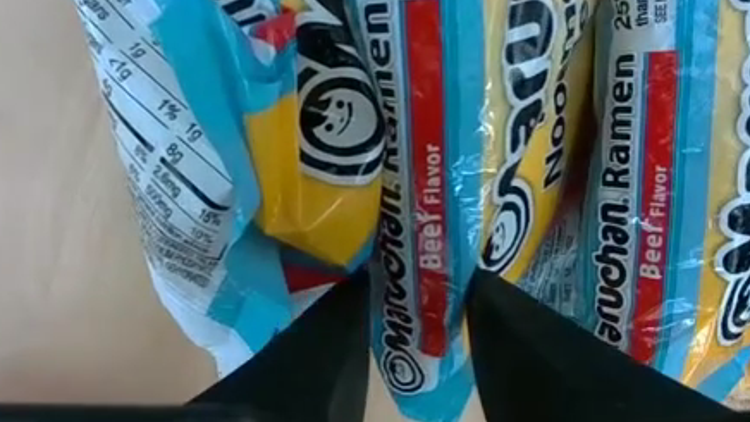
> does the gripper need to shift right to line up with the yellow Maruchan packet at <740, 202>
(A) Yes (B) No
(A) Yes
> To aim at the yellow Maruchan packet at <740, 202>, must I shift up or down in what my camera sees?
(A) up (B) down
(A) up
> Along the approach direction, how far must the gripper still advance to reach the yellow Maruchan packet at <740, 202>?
6mm
